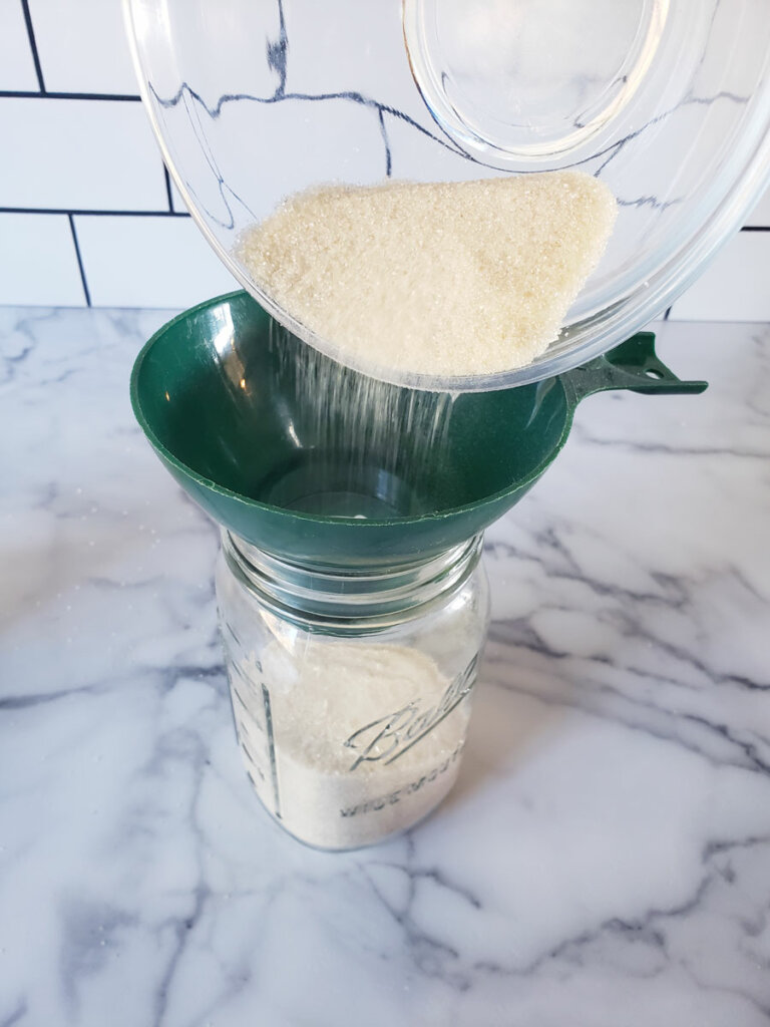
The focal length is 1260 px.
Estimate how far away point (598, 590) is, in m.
0.58
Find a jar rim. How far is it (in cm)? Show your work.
Pixel: (349, 587)
Edges: (234, 576), (462, 587)
Span in the image = sqrt((462 - 234)^2 + (587 - 576)^2) = 228 px
Physical span: about 7.6 cm
Depth = focal length * physical span / span in the image = 1260 * 7.6 / 228 = 42.0 cm
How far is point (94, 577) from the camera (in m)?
0.57
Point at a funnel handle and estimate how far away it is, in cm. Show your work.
Pixel: (629, 372)
Edges: (561, 375), (707, 382)
Span in the image = sqrt((707 - 561)^2 + (382 - 375)^2) = 146 px
Physical span: about 4.9 cm
Depth = focal length * physical span / span in the image = 1260 * 4.9 / 146 = 42.3 cm
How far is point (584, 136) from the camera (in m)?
0.43
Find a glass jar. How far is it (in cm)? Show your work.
Pixel: (352, 686)
Edges: (349, 572), (349, 846)
Span in the image = 846 - 572 = 274 px
Physical span: about 10.0 cm
Depth = focal length * physical span / span in the image = 1260 * 10.0 / 274 = 46.0 cm
